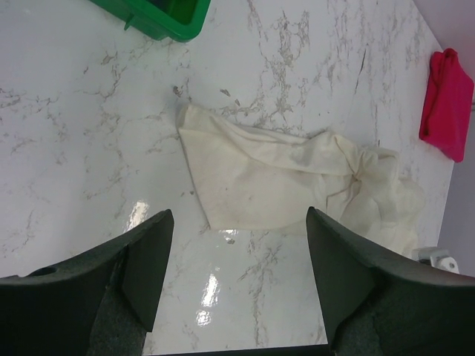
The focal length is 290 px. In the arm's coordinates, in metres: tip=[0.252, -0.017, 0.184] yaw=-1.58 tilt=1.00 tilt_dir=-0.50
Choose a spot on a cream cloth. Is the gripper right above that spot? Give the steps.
Cream cloth: at (257, 178)
Going straight down, the gripper lands at: (138, 192)
Gap right in the picture ≈ 0.154 m
Gap up in the picture ≈ 0.009 m
Picture right, in the arm's axes = (cos(yaw), sin(yaw)) = (cos(-1.58), sin(-1.58)) = (-0.009, -1.000)
Picture up, in the arm's axes = (-sin(yaw), cos(yaw)) = (1.000, -0.009)
Move = gap right * picture right + gap up * picture up = 0.154 * (-0.009, -1.000) + 0.009 * (1.000, -0.009) = (0.008, -0.154) m
New position = tip + move = (0.252, -0.017) + (0.008, -0.154) = (0.260, -0.171) m
Length of the move = sqrt(0.008^2 + (-0.154)^2) = 0.154 m
Lined up (within 0.02 m)? 0.154 >= 0.02, so no
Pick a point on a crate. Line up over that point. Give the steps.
Crate: at (185, 20)
Going straight down, the gripper lands at: (138, 192)
Gap right in the picture ≈ 0.028 m
Gap up in the picture ≈ 0.154 m
Picture right, in the arm's axes = (cos(yaw), sin(yaw)) = (cos(-1.58), sin(-1.58)) = (-0.009, -1.000)
Picture up, in the arm's axes = (-sin(yaw), cos(yaw)) = (1.000, -0.009)
Move = gap right * picture right + gap up * picture up = 0.028 * (-0.009, -1.000) + 0.154 * (1.000, -0.009) = (0.154, -0.029) m
New position = tip + move = (0.252, -0.017) + (0.154, -0.029) = (0.406, -0.046) m
Length of the move = sqrt(0.154^2 + (-0.029)^2) = 0.157 m
Lined up to begin with (within 0.02 m)? 0.157 >= 0.02, so no
